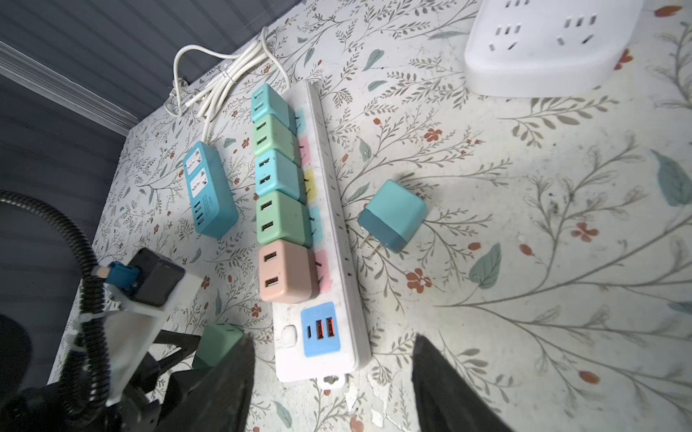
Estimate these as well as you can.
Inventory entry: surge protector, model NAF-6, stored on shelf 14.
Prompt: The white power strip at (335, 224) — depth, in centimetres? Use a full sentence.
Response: From the viewpoint of this photo, the white power strip at (335, 224) is 22.4 centimetres away.

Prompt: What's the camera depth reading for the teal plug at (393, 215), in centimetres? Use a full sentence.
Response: Relative to the camera, the teal plug at (393, 215) sits at a depth of 19.7 centimetres.

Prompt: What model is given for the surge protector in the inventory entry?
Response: The model given is NAF-6.

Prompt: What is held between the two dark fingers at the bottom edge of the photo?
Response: Nothing is between them; the fingers are open and empty.

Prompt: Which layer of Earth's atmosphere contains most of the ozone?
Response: Most of the ozone is in the stratosphere.

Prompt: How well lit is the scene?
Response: Brightly and fairly evenly lit

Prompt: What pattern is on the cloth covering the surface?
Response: The cloth has a pattern of leafy branches and small reddish flowers on a pale background.

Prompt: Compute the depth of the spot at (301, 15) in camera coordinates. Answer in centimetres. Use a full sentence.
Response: The depth at the spot at (301, 15) is 41.0 centimetres.

